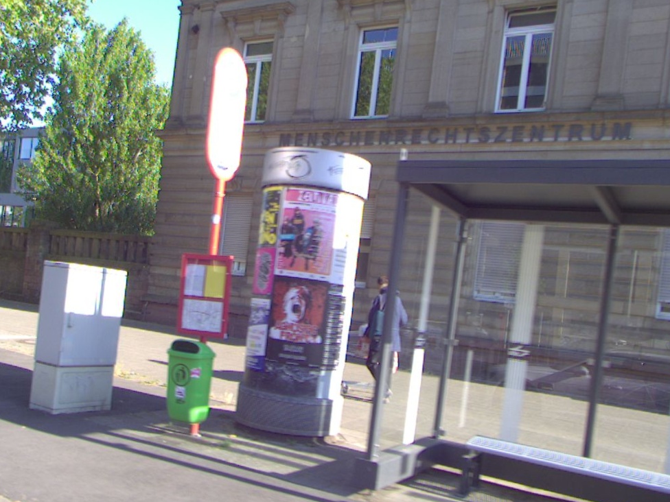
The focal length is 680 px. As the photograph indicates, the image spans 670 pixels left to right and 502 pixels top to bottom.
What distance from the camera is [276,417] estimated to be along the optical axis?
652 cm

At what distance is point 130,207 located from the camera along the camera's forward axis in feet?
119

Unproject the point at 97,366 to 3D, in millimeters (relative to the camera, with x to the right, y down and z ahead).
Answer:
(-2459, 1149, 6776)

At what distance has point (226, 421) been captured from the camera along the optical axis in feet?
23.6

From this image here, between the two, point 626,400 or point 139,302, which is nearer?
point 626,400

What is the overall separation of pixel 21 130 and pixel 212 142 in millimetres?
18871

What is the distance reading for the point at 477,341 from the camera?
1431cm

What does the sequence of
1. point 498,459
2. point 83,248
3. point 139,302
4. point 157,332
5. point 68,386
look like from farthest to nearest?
1. point 83,248
2. point 139,302
3. point 157,332
4. point 68,386
5. point 498,459

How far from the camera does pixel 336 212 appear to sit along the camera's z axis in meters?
6.74

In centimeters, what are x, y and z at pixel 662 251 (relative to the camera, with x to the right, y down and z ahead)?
(598, 4, 1304)

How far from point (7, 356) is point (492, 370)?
934 centimetres

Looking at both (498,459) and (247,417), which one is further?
(247,417)

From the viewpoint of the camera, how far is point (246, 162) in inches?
694

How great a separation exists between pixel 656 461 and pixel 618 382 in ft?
17.1

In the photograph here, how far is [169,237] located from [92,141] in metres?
20.4

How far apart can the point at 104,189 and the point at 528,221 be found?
3237 centimetres

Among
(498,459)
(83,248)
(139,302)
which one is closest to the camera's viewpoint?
(498,459)

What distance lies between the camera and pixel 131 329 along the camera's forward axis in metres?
16.4

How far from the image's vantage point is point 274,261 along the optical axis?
6755mm

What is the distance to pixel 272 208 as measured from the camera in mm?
6809

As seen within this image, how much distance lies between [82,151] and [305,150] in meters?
33.9

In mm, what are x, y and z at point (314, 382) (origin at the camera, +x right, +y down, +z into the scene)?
(-208, 1254, 6622)

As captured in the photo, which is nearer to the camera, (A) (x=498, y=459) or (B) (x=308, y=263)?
(A) (x=498, y=459)
